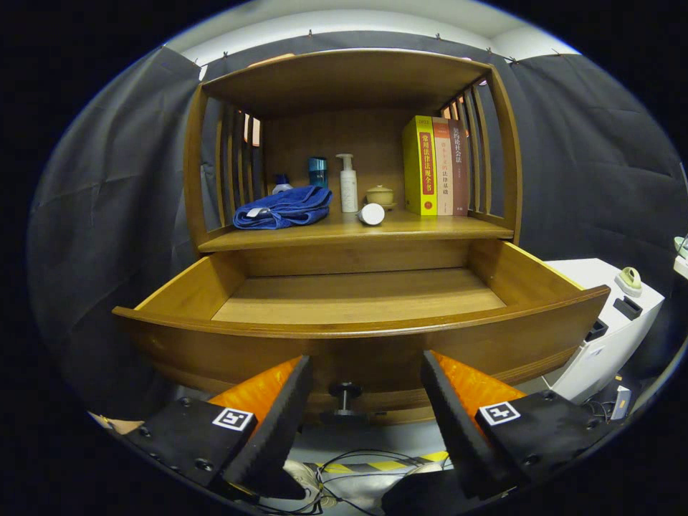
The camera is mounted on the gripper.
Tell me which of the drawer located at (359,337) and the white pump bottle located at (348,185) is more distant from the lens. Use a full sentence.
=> In this photo, of the drawer located at (359,337) and the white pump bottle located at (348,185), the more distant one is the white pump bottle.
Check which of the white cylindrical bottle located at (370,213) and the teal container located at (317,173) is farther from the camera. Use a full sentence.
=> Between the white cylindrical bottle located at (370,213) and the teal container located at (317,173), the one lying at greater depth is the teal container.
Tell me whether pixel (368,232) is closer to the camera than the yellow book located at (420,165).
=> Yes
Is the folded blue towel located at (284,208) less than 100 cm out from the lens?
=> Yes
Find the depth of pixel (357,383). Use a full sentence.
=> The depth of pixel (357,383) is 14.4 cm.
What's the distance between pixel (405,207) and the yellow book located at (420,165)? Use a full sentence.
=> Measured point to point, pixel (405,207) and the yellow book located at (420,165) are 19.4 cm apart.
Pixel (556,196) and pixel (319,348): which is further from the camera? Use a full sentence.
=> Of pixel (556,196) and pixel (319,348), the one with the larger depth is pixel (556,196).
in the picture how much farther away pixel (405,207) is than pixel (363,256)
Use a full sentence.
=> The range offset of pixel (405,207) beyond pixel (363,256) is 16.7 cm.
